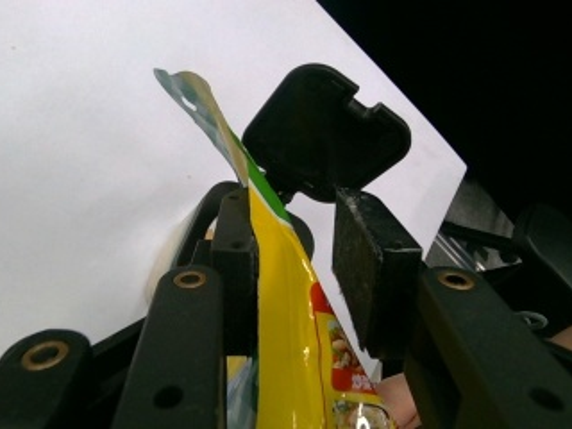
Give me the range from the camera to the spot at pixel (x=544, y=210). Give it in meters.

0.415

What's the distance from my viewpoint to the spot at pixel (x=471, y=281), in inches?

3.0

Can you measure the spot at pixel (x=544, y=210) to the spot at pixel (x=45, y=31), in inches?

19.1

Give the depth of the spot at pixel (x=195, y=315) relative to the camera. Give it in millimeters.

64

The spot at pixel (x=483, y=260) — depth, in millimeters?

1490

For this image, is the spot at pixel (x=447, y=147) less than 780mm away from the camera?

Yep.

